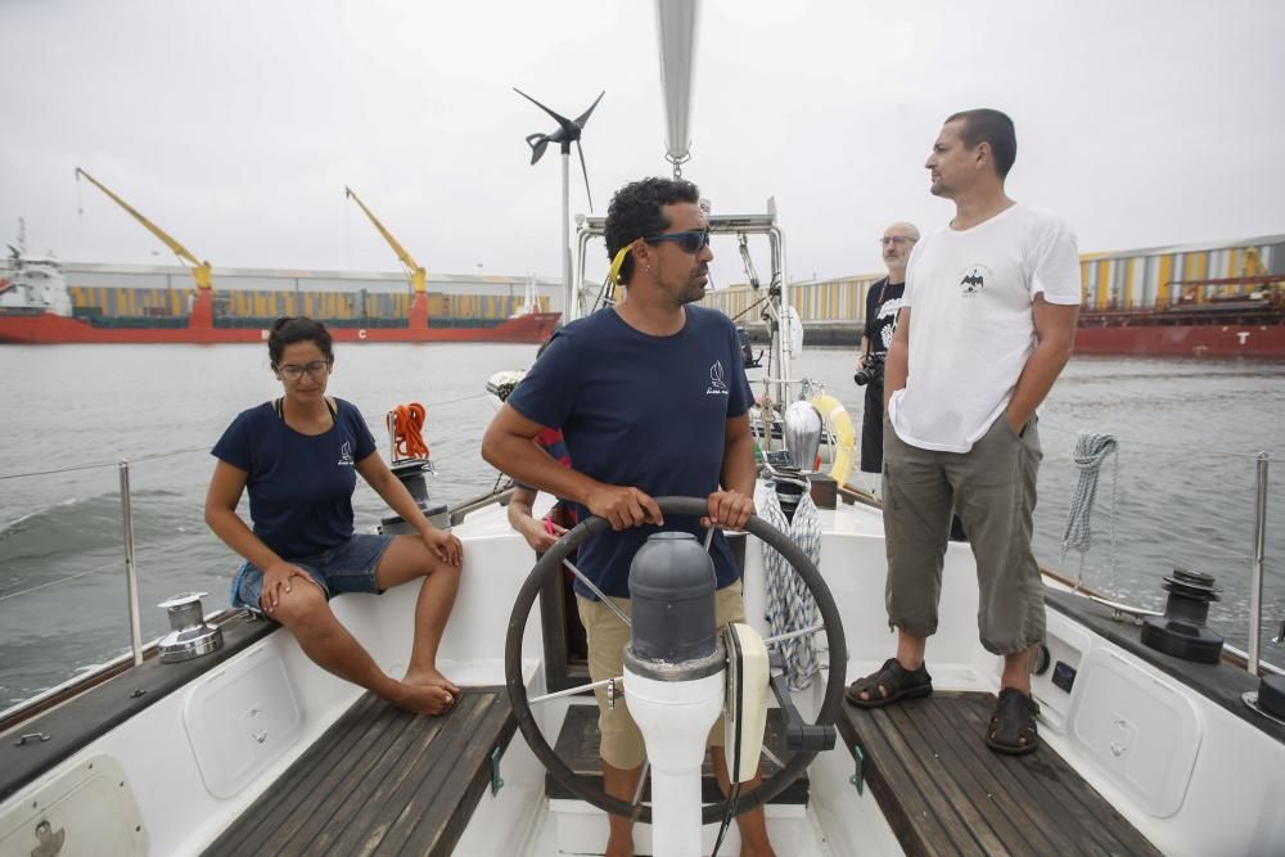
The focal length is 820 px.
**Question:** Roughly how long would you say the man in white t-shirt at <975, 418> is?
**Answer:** 64.8 in

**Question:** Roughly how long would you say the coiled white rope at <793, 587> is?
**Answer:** 26.3 in

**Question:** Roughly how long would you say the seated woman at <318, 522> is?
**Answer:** 49.6 in

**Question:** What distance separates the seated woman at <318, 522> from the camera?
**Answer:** 105.6 in

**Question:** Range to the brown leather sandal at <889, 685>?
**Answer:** 97.1 in

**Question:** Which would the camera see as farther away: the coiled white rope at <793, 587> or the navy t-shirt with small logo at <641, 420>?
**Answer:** the coiled white rope

